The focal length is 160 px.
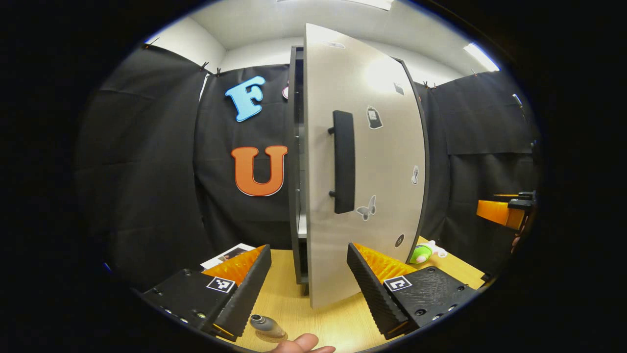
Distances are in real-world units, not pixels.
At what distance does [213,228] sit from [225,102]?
88.5 cm

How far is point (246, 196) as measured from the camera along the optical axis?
787mm

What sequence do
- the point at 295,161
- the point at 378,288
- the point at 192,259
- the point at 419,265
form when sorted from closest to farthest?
the point at 378,288
the point at 295,161
the point at 419,265
the point at 192,259

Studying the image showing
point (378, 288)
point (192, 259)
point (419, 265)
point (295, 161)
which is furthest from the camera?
point (192, 259)

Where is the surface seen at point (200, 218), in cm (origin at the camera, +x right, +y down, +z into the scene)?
(-65.1, 26.7, 71.9)

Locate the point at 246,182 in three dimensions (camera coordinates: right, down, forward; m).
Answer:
(-0.346, 0.022, 0.785)

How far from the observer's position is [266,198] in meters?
0.793

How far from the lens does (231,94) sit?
751 mm

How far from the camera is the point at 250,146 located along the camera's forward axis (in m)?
0.786

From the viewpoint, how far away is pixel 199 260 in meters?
0.643

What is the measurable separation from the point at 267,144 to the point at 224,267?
778 millimetres

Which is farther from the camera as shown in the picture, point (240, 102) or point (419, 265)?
point (240, 102)

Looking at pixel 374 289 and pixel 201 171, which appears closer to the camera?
pixel 374 289

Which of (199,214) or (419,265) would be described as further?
(199,214)

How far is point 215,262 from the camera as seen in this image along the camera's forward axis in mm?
441

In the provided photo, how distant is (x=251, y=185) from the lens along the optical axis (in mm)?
787

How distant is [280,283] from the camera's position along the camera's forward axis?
1.608 ft

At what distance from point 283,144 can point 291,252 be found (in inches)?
26.12

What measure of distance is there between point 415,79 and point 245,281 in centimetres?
159.0

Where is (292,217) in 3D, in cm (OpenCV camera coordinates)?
(-4.4, 10.3, 34.9)

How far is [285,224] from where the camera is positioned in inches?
31.46

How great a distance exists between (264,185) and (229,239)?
1.493 ft

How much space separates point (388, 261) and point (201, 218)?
37.96 inches
